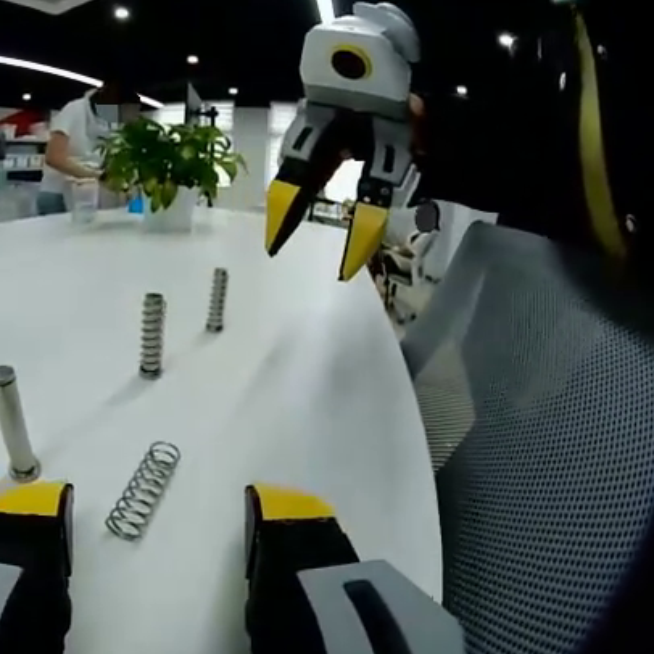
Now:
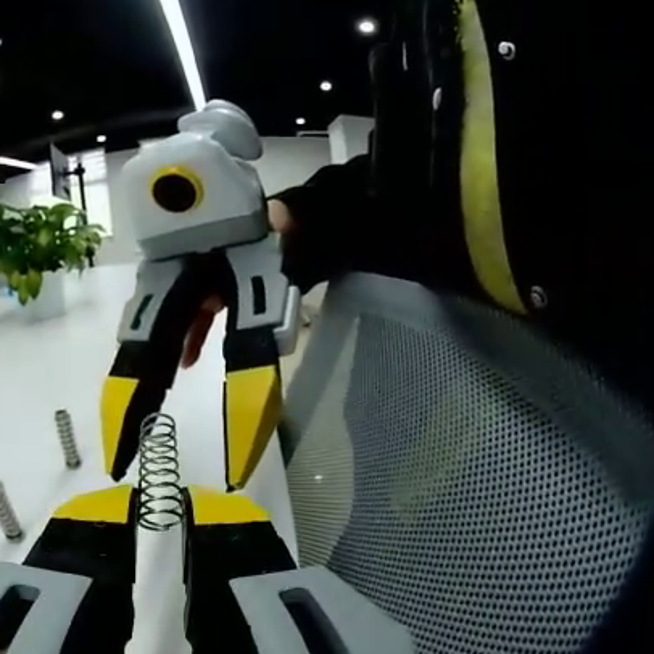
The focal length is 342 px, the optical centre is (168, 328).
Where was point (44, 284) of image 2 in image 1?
[177, 196]
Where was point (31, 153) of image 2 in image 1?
[159, 93]
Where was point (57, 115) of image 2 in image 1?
[192, 59]
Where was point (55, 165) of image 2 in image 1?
[189, 103]
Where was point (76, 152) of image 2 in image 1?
[205, 100]
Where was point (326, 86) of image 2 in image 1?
[460, 89]
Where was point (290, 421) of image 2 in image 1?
[416, 349]
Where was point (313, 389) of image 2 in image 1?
[443, 320]
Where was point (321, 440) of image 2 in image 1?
[448, 363]
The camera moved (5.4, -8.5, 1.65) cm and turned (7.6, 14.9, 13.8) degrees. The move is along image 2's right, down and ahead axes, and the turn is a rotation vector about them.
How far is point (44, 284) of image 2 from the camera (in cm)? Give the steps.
In image 1: (177, 196)
Lens distortion: too large to triangulate
Estimated depth ≈ 84.8 cm
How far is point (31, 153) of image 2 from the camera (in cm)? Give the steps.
In image 1: (159, 93)
Lens distortion: too large to triangulate
Estimated depth ≈ 482.5 cm
